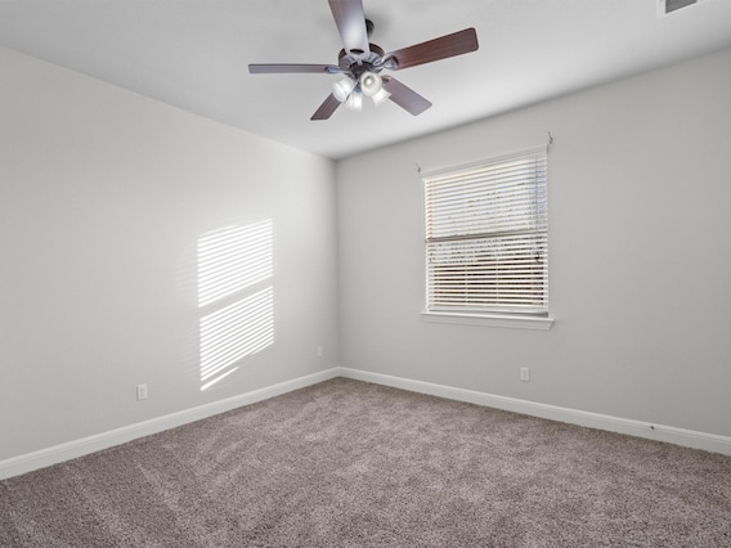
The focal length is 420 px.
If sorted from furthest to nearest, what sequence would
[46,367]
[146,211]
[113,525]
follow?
[146,211]
[46,367]
[113,525]

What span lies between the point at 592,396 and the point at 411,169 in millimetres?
2637

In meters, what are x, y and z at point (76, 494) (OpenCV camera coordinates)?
(-1.62, 1.24, 2.28)

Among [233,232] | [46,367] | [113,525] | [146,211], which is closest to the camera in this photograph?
[113,525]

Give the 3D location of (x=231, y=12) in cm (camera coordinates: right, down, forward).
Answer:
(-72, -140, 221)

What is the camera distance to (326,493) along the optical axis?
2.31 meters

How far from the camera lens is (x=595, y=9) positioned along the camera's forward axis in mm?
2298

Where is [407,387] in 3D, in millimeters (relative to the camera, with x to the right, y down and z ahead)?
(433, 1192, 4391)

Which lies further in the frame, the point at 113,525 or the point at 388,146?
the point at 388,146

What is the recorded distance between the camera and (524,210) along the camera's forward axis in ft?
12.1

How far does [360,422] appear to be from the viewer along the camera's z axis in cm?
344

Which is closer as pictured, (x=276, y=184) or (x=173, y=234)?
(x=173, y=234)

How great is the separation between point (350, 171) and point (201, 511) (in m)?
3.72

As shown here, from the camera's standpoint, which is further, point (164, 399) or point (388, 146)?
point (388, 146)

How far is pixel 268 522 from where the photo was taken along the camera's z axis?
2023 mm

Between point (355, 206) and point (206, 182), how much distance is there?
5.74ft

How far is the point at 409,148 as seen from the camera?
4364mm

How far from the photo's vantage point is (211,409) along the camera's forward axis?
359cm

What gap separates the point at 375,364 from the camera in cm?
468

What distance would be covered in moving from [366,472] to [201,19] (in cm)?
279

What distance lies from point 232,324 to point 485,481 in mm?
2454

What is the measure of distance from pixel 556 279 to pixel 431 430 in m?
1.59

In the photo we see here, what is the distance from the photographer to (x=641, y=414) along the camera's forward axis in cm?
310
